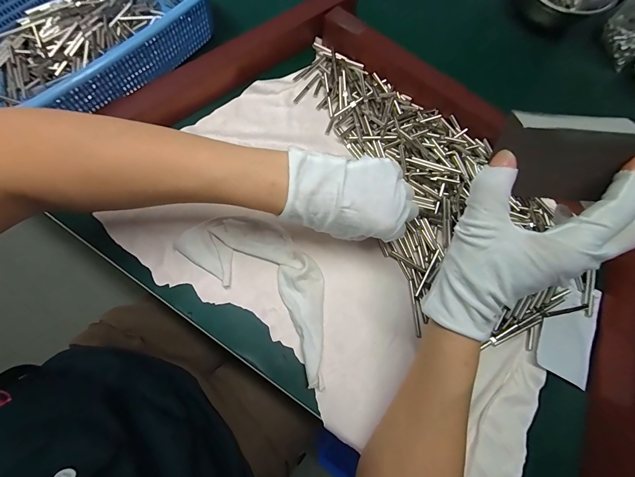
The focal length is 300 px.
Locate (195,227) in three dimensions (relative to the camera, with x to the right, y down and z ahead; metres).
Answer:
(-0.121, -0.011, 0.300)

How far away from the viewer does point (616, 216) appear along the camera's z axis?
0.167 m

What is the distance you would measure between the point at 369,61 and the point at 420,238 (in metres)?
0.227

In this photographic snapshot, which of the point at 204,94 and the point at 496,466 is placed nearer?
the point at 496,466

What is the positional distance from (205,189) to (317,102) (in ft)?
0.711

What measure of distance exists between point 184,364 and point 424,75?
1.586 feet

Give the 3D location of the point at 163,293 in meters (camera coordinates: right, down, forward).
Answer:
(-0.148, 0.053, 0.291)

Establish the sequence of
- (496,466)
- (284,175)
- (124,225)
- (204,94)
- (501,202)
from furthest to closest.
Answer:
1. (204,94)
2. (124,225)
3. (496,466)
4. (284,175)
5. (501,202)

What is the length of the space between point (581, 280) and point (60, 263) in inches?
33.46

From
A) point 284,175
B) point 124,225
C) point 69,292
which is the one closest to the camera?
point 284,175

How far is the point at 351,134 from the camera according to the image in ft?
1.145

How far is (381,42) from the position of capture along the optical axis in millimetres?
357

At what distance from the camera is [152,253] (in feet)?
0.978

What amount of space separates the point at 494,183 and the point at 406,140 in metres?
0.159

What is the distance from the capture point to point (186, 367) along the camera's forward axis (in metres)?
0.422

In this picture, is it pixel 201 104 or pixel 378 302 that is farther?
pixel 201 104

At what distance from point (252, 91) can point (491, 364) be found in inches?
15.29

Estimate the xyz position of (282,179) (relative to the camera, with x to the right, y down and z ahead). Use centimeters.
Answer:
(-2.6, -4.4, 22.6)

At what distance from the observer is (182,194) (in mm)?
212

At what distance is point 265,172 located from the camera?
224 mm

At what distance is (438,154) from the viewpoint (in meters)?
0.334

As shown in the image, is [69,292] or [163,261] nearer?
[163,261]

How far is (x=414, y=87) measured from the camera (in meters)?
0.358
